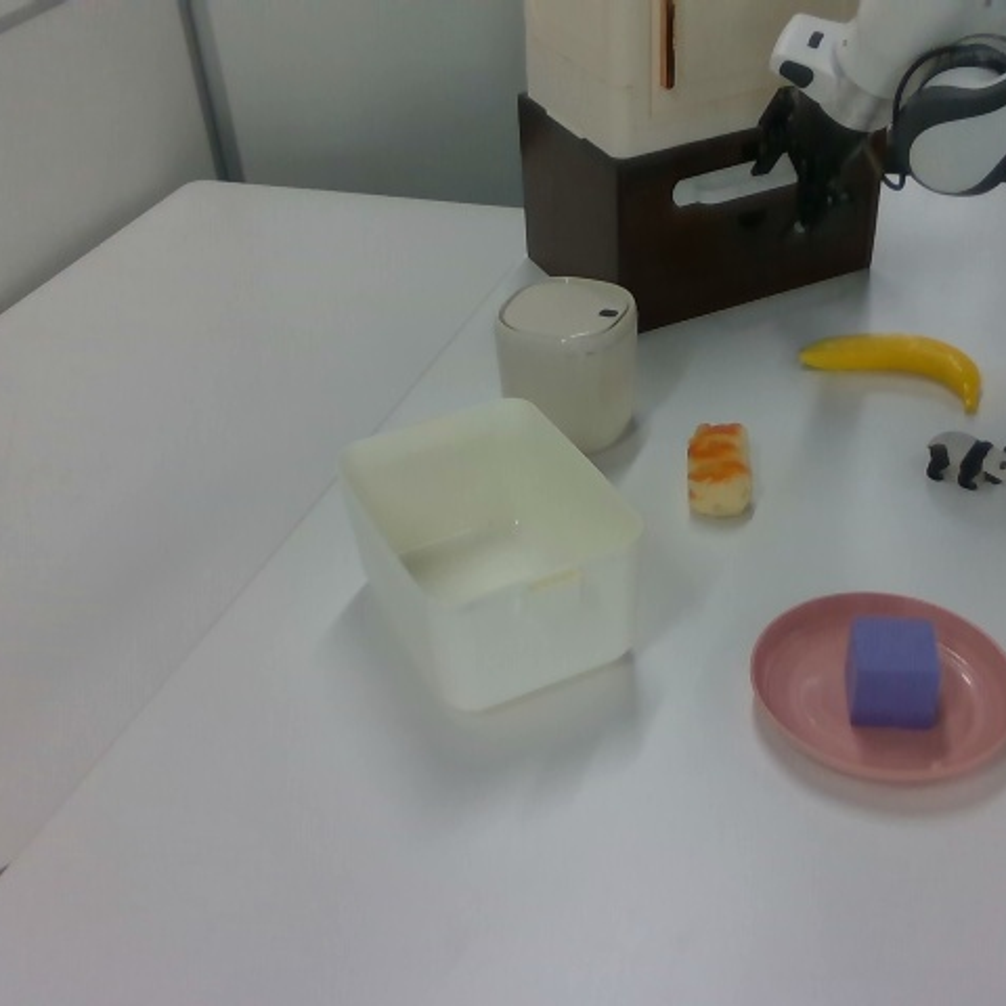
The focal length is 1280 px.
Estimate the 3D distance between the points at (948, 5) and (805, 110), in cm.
19.2
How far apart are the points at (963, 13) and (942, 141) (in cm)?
11.2
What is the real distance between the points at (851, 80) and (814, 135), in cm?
8.2
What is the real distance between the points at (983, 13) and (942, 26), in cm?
3.4
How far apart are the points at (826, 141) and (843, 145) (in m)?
0.02
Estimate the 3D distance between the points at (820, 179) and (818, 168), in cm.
1.0
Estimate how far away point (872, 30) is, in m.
1.10
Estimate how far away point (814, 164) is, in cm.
127.2
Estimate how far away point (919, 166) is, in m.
1.08
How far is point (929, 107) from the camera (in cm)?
105.2
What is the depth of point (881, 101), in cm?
115.6
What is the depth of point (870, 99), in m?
1.16
